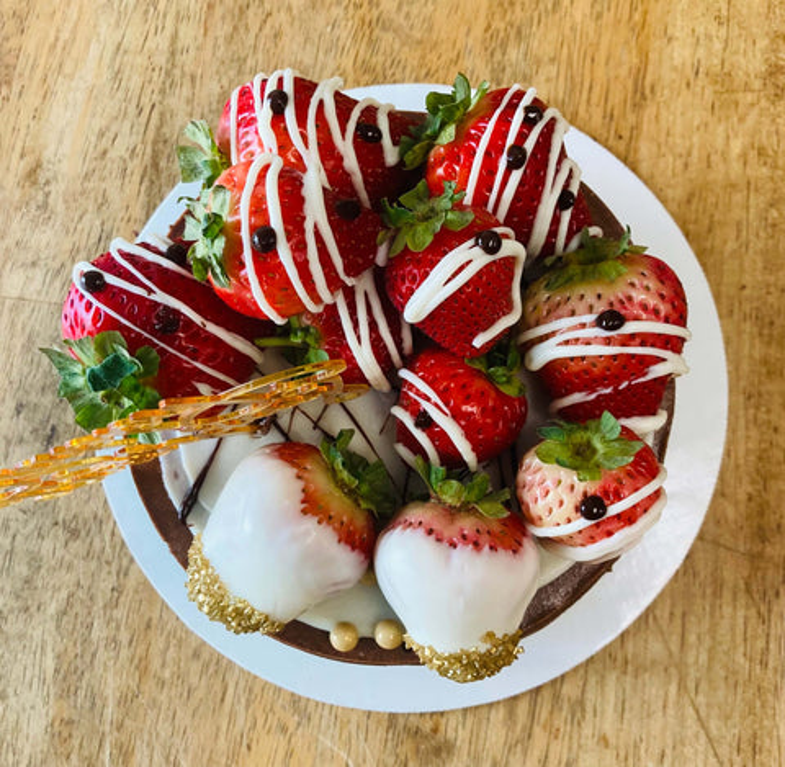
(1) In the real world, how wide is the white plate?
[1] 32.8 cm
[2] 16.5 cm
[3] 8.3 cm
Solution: [2] 16.5 cm
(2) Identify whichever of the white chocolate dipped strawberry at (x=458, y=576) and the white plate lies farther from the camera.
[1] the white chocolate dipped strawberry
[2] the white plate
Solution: [2] the white plate
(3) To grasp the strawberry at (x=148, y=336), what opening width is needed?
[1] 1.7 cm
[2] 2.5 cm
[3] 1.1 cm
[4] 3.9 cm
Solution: [4] 3.9 cm
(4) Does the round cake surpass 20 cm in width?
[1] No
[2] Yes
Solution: [1] No
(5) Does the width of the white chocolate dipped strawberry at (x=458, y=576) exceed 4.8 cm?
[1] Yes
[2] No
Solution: [2] No
